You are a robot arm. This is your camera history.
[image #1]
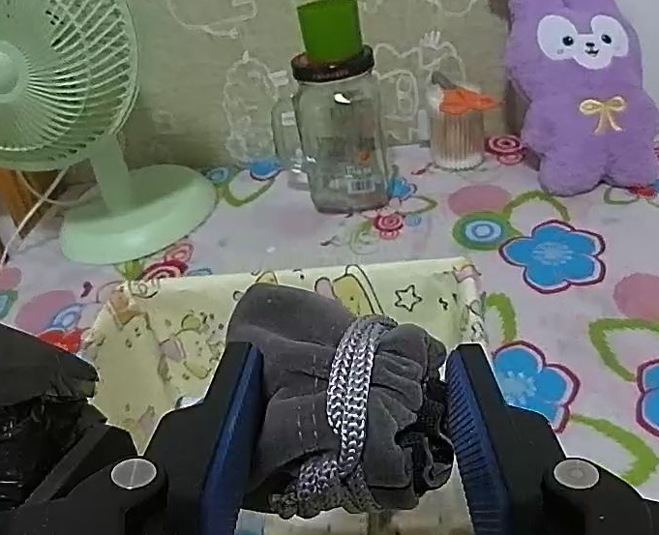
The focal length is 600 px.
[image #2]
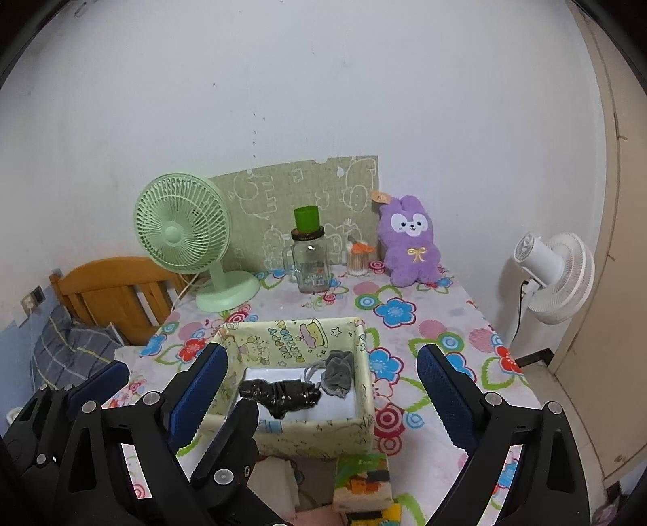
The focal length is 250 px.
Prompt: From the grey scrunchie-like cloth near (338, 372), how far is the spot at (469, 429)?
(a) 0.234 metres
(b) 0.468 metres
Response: a

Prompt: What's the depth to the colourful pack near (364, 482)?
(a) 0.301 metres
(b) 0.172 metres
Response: b

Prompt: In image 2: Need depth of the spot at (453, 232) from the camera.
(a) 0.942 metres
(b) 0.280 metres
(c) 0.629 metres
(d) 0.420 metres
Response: c

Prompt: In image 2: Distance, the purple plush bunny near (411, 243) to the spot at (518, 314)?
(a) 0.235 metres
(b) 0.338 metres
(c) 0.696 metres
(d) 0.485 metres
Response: d

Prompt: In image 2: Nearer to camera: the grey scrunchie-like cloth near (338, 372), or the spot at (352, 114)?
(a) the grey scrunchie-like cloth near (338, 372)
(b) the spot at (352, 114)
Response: a

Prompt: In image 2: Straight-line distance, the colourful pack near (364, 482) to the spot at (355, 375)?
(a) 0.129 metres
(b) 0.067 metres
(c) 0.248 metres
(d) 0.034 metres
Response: a

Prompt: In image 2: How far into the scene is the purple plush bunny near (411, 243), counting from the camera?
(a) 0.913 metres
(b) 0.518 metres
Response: b

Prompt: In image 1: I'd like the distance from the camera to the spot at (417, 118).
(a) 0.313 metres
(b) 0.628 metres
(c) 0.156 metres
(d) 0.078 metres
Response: b

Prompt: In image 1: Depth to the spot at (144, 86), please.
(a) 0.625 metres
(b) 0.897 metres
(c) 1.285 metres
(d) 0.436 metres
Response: a

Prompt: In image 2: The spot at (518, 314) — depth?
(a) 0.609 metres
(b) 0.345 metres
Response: a

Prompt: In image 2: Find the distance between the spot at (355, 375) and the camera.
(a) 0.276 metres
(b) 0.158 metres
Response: a

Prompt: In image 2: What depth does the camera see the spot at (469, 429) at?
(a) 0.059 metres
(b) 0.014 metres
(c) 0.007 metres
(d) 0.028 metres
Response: a

